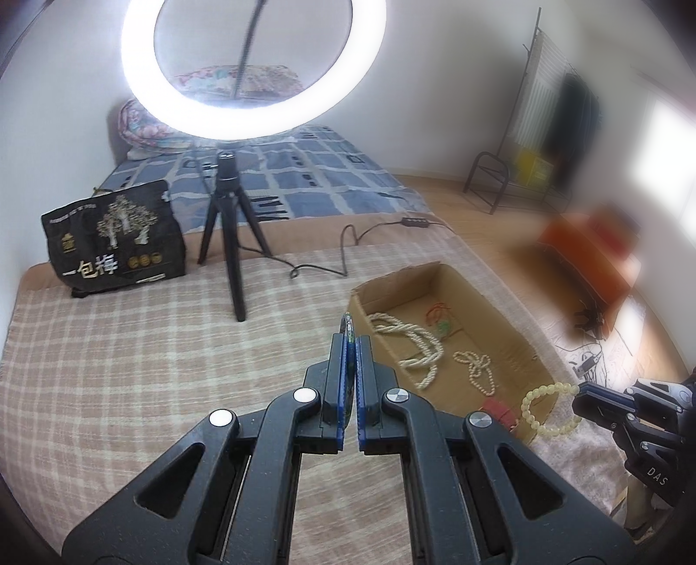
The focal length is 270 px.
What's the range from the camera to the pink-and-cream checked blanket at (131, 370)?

8.8 inches

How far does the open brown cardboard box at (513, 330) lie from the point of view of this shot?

11.9 inches

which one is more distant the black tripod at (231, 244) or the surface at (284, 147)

The surface at (284, 147)

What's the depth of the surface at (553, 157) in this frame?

66.2 inches

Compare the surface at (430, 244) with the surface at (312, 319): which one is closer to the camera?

The surface at (312, 319)

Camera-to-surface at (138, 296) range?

11.8 inches

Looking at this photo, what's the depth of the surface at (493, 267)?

45.0 inches

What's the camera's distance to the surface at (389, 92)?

53.7 inches

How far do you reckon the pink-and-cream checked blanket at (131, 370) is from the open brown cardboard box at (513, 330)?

19.0 inches

